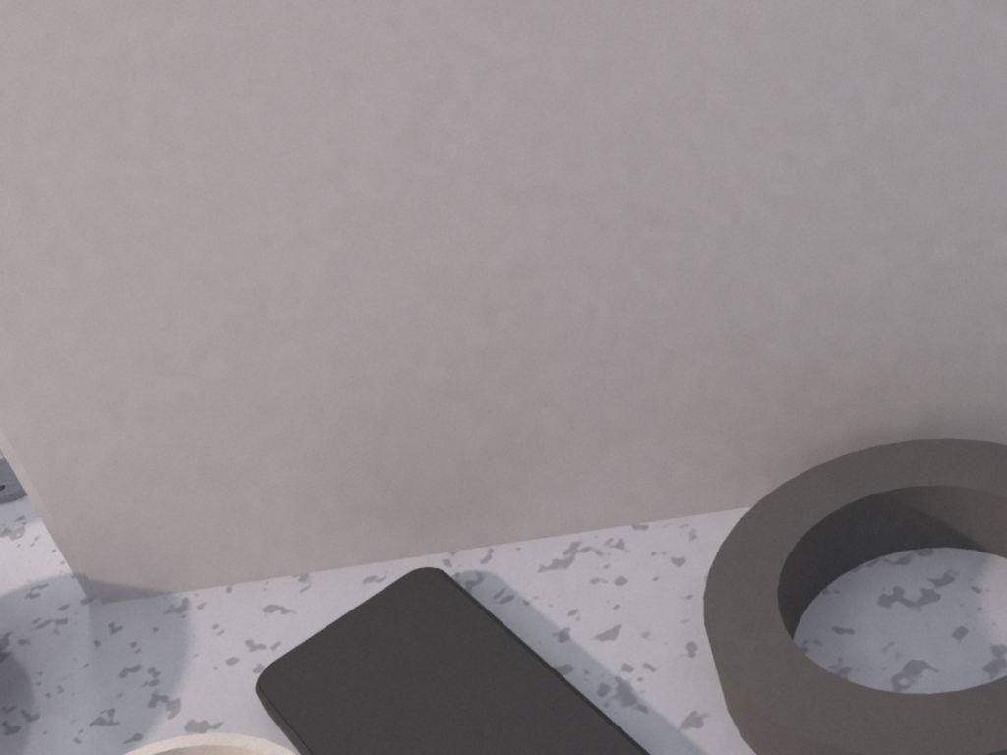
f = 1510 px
The camera sees the spot at [267, 458] at a depth of 19 inches.
The photo places the spot at [855, 281] at a depth of 17 inches.
The depth at the spot at [594, 111] is 16 inches.
The photo places the spot at [587, 412] at a depth of 18 inches.
The photo places the spot at [707, 260] at a depth of 17 inches.
The distance between the lens and the spot at [955, 266] is 16 inches.
The depth of the spot at [863, 472] is 17 inches.
From the spot at [955, 266] to the spot at [587, 412] it is 4 inches.
